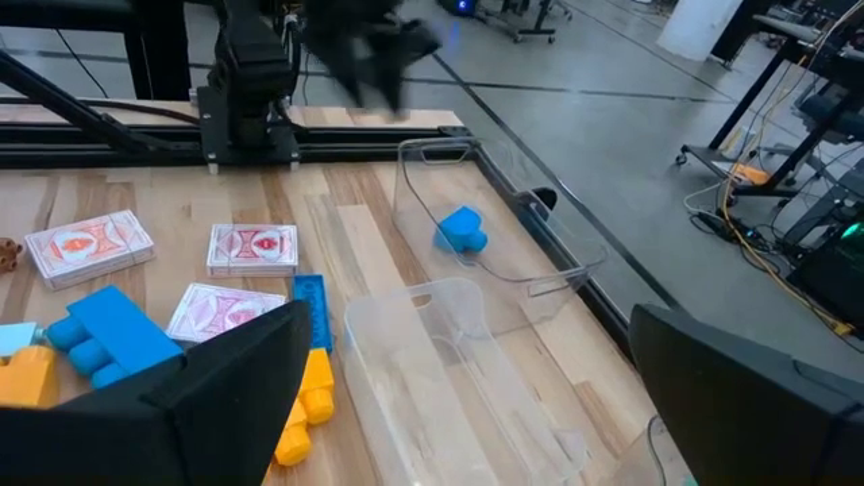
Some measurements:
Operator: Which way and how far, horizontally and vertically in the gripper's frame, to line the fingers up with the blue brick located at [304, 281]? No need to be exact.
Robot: The alignment correction needed for the blue brick located at [304, 281] in the gripper's frame is 15 cm left and 15 cm down.
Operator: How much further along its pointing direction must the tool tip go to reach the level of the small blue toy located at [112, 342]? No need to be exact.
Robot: Approximately 21 cm.
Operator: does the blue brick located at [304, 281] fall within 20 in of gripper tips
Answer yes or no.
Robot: yes
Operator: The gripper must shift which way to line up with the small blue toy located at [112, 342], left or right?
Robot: Pretty sure it's left.
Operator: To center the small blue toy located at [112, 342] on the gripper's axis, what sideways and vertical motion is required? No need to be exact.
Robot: Move the gripper 27 cm left and 14 cm down.
